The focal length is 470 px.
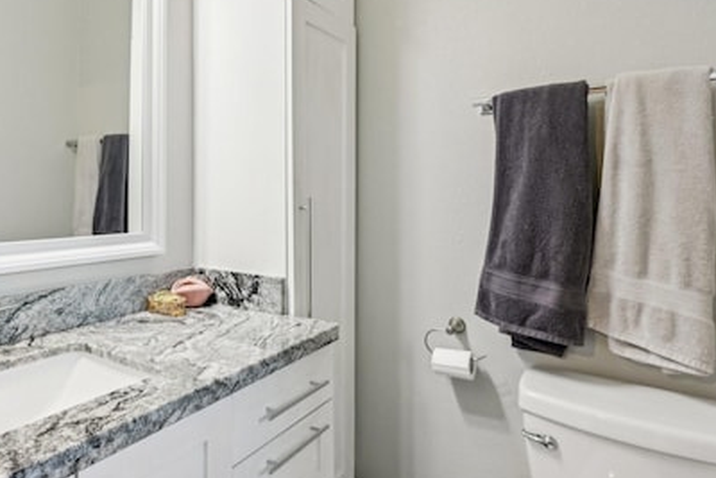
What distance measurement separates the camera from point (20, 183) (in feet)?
3.29

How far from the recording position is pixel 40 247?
3.40 feet

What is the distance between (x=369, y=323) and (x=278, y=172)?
62cm

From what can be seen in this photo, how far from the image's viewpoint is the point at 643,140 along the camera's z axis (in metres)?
1.11

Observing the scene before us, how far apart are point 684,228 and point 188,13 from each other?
1.43 metres

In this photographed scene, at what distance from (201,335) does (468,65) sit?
1055mm

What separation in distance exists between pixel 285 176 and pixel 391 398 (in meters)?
0.81

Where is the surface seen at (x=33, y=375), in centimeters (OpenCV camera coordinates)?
(-67, 28, 93)

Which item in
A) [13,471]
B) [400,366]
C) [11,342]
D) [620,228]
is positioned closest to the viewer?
[13,471]

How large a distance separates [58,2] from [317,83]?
0.71 meters

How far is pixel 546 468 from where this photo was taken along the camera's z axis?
1.20 metres

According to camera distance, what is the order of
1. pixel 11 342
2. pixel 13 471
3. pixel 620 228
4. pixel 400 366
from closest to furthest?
pixel 13 471 < pixel 11 342 < pixel 620 228 < pixel 400 366

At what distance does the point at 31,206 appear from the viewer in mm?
1029

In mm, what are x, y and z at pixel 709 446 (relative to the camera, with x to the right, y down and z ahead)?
(672, 392, 1049)

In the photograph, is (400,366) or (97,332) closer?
(97,332)

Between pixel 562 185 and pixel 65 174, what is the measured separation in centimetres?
123

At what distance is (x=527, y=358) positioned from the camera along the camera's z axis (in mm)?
1387

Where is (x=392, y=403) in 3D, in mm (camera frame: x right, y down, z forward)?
(98, 517, 1597)

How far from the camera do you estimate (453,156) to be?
56.1 inches

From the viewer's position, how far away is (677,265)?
1104 millimetres

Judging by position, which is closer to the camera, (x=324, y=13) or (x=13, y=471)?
(x=13, y=471)

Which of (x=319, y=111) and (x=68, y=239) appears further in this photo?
(x=319, y=111)

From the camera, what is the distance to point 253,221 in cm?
133
